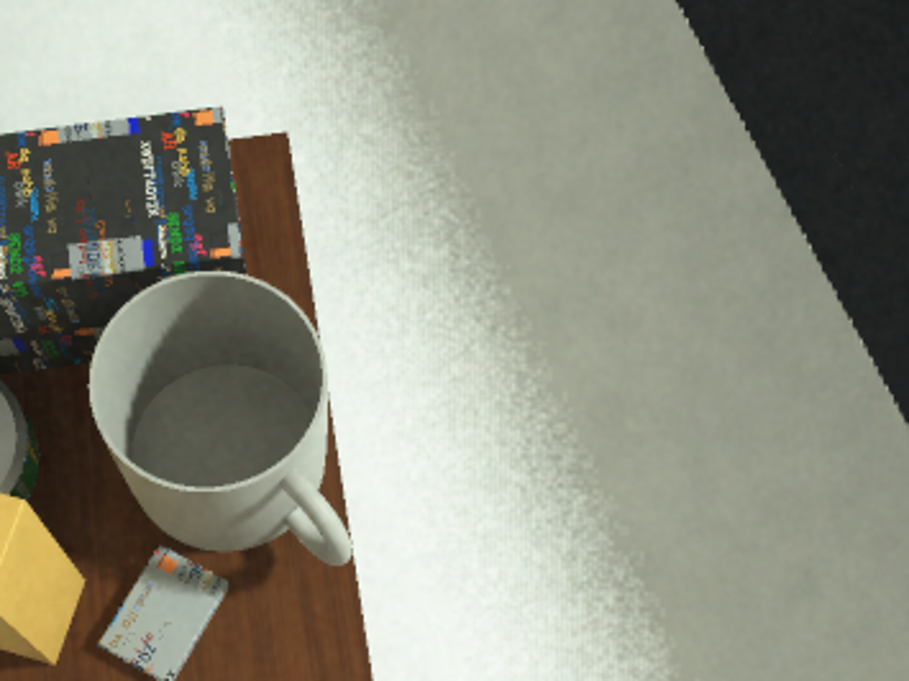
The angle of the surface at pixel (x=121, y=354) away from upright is 0 degrees.
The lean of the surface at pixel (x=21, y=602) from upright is 0 degrees.
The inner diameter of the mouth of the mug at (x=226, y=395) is 9.2 centimeters.
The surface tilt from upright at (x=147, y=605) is 90 degrees.
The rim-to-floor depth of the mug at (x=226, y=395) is 9.5 centimeters.
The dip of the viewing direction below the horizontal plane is 66 degrees.
